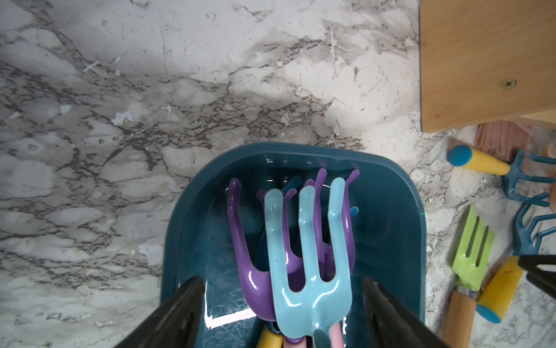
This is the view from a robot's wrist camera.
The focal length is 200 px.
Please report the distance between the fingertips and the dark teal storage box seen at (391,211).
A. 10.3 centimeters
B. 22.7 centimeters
A

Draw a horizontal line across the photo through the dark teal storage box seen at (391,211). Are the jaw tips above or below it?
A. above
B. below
B

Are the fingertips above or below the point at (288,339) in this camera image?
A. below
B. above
B

